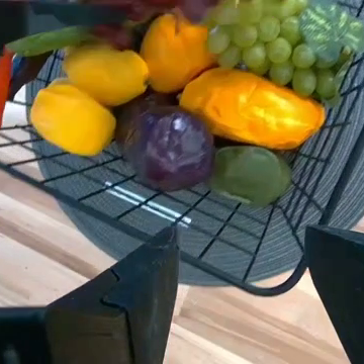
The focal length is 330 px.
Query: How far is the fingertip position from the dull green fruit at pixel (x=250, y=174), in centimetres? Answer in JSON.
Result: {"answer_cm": 16}
